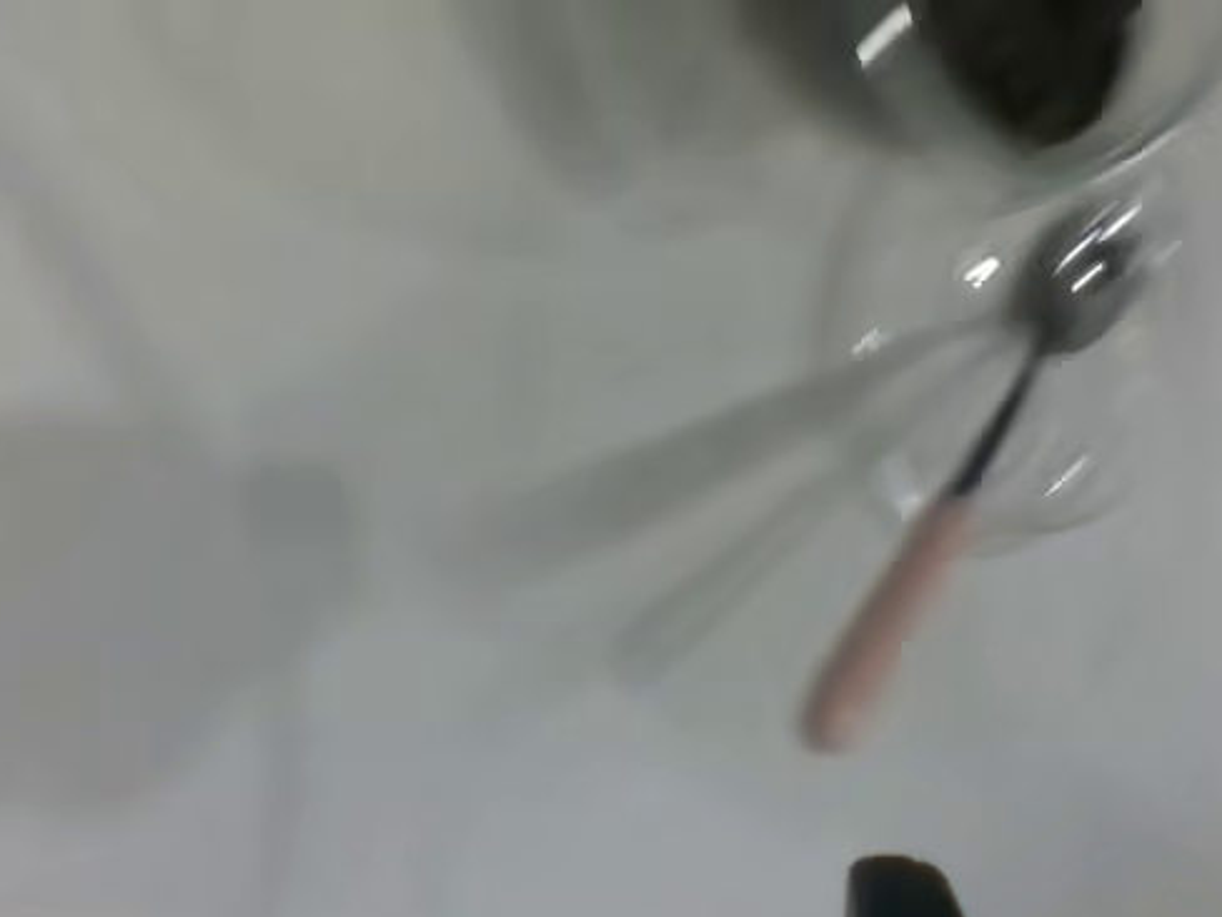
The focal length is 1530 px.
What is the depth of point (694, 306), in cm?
28.9
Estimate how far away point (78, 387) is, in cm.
22.8
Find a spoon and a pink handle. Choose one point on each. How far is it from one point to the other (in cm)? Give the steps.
Spoon: pixel (1080, 281), depth ≈ 35.0 cm
Pink handle: pixel (907, 582), depth ≈ 33.6 cm
Difference in the image plane ≈ 8.0 cm
Depth difference = 35.0 − 33.6 = 1.4 cm
Straight-line distance = √(difference in the image plane² + depth difference²) = √(8.0² + 1.4²) = 8.1 cm
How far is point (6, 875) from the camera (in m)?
0.239
